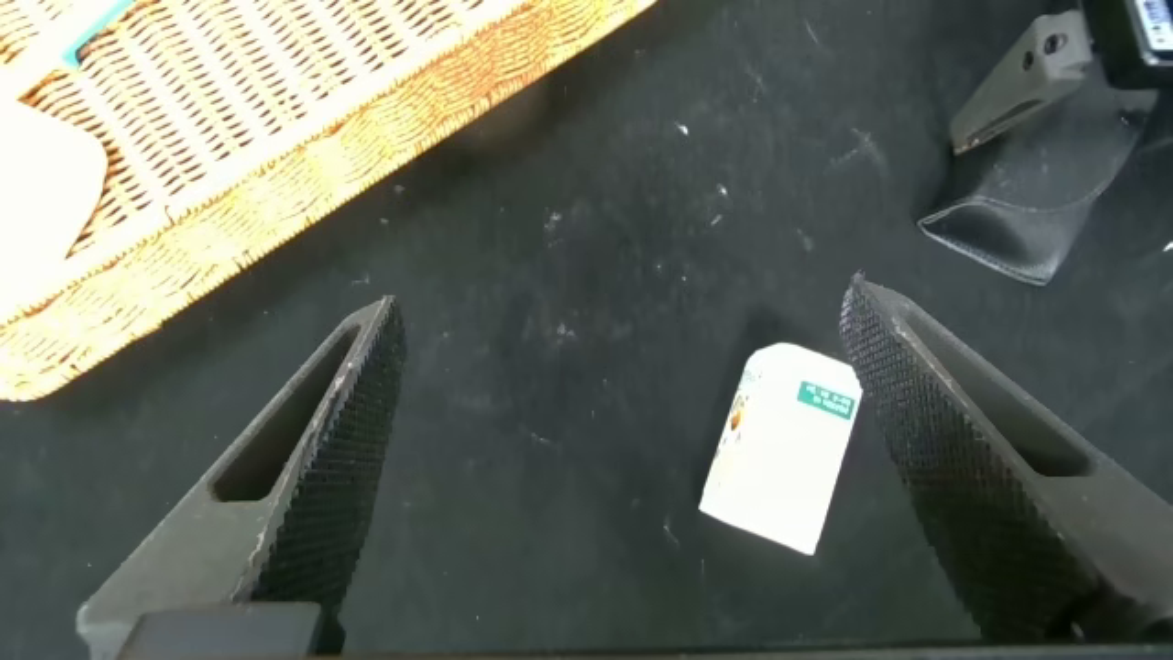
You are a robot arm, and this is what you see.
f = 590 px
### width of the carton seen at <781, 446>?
about 2.0in

